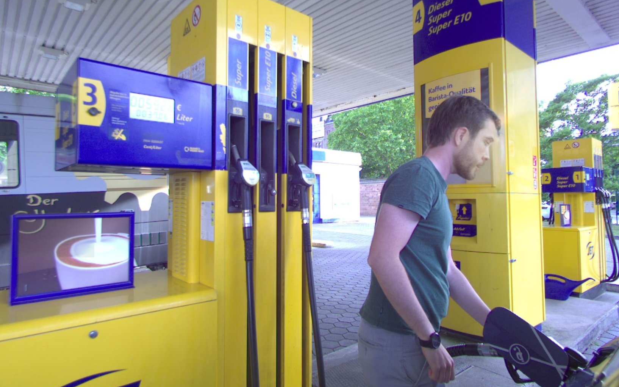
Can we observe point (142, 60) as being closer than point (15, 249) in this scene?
Yes

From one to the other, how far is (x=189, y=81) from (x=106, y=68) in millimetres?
291

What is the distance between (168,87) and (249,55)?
1.15 feet

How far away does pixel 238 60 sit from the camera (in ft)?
5.62

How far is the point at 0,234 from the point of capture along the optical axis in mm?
4067

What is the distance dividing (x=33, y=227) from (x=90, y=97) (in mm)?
3899

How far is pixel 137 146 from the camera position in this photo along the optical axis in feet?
4.52

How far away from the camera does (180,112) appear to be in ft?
4.37

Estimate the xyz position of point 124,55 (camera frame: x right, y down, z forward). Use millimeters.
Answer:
(-614, -440, 1204)

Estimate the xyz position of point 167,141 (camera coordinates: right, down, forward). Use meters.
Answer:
(-0.48, -0.17, 1.25)

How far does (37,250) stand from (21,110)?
160cm

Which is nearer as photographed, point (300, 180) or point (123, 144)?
point (123, 144)

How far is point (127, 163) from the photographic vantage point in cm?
131

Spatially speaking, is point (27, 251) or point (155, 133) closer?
point (155, 133)

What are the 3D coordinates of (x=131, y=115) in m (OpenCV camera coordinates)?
(-0.58, -0.24, 1.19)

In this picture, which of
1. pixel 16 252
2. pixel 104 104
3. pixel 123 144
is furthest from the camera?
pixel 16 252

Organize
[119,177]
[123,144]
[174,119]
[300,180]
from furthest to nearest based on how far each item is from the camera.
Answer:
[119,177]
[300,180]
[174,119]
[123,144]

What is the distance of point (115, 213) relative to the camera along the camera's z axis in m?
4.85

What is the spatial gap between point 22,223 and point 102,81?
392cm

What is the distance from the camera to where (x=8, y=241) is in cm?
409

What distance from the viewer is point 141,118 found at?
1.22 metres

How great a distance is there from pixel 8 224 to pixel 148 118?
13.4ft

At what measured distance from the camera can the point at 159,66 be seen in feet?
4.41
